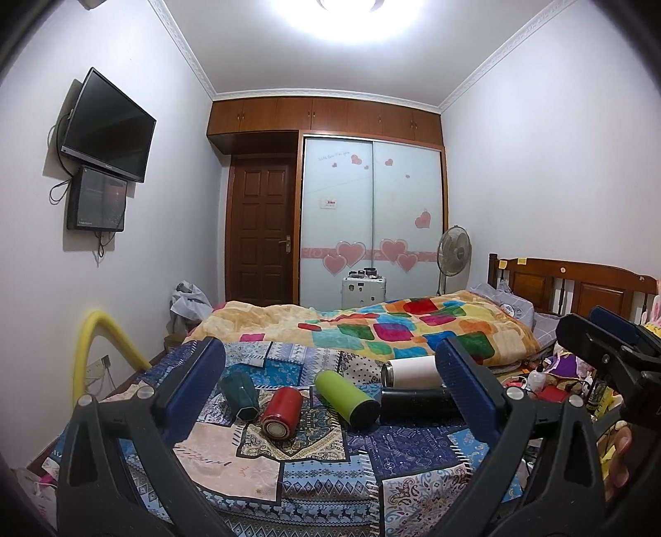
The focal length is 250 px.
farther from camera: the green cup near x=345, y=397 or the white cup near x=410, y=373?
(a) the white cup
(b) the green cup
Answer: (a)
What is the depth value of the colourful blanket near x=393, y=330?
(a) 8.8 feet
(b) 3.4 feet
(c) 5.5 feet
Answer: (b)
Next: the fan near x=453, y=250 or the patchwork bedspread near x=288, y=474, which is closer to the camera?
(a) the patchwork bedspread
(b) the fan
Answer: (a)
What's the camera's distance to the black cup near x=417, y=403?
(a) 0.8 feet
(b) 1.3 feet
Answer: (b)
